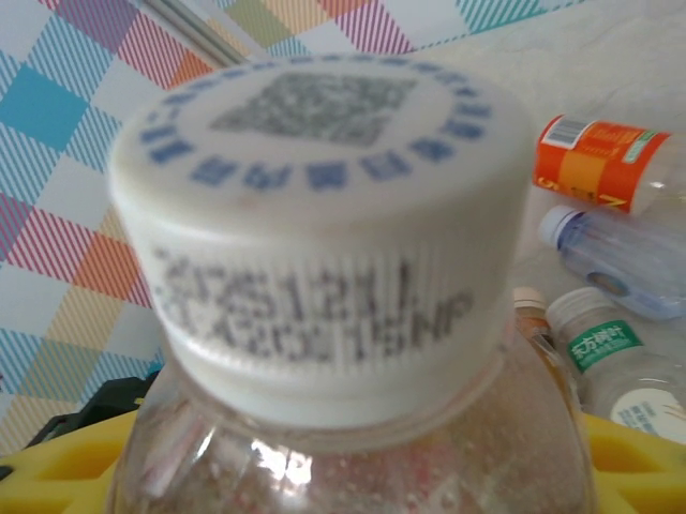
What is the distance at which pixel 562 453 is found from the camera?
6.1cm

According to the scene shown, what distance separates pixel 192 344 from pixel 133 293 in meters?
0.73

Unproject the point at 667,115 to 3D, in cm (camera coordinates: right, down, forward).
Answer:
(25.6, -11.2, 32.5)

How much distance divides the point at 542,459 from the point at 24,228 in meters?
0.71

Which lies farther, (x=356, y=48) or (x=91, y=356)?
(x=91, y=356)

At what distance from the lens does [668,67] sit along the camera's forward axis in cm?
33.8

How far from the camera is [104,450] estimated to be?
0.07 meters

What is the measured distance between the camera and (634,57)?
361 millimetres

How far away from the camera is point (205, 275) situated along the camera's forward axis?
0.05 m

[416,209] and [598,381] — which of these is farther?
[598,381]

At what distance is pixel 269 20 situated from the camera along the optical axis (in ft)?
2.10

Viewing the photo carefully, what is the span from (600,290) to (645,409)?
9.5 cm

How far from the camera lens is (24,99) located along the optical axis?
1.886ft

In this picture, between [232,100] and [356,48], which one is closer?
[232,100]

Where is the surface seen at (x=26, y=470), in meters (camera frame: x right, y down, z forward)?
(-0.047, 0.032, 0.062)

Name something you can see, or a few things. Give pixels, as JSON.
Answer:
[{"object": "clear white-capped bottle", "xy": [322, 214]}]

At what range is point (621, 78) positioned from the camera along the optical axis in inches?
14.20

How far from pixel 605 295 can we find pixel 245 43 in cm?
67.8
